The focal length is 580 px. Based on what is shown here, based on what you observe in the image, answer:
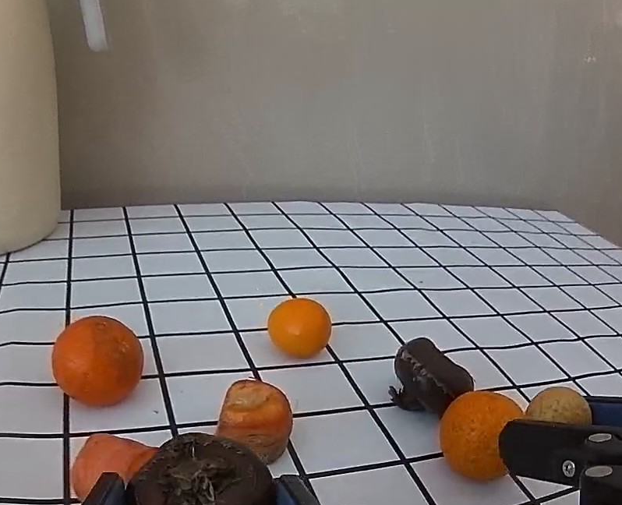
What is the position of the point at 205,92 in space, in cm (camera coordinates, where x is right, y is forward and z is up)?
(-9.2, 52.0, 15.0)

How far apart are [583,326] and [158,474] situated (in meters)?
0.352

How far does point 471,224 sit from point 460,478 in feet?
1.256

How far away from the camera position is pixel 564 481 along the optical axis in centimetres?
15.1

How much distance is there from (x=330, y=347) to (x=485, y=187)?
0.418 m

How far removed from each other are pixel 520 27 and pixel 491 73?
0.071 m

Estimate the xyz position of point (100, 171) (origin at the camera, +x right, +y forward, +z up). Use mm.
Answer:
(-189, 510, 79)

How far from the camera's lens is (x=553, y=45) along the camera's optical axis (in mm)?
629

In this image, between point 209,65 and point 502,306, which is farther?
point 209,65

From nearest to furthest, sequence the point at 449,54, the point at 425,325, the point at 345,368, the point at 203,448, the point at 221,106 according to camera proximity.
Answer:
the point at 203,448
the point at 345,368
the point at 425,325
the point at 221,106
the point at 449,54

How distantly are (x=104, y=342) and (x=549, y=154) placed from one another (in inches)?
24.14

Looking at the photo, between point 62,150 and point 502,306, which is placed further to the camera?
point 62,150

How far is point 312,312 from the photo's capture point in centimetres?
29.7

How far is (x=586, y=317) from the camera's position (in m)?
0.405

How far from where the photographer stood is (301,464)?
226 millimetres

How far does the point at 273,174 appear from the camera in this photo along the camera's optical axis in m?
0.571

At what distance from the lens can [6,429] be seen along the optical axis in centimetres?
21.5

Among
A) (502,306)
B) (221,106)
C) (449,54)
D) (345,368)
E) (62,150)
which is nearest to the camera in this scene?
(345,368)

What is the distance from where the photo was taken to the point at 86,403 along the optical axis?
9.25 inches

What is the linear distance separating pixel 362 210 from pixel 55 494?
0.426m

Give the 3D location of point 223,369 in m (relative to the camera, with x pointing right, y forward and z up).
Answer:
(-0.043, 0.284, -0.058)

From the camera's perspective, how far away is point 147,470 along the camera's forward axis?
0.433 ft

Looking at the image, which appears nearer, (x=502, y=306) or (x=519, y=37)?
(x=502, y=306)
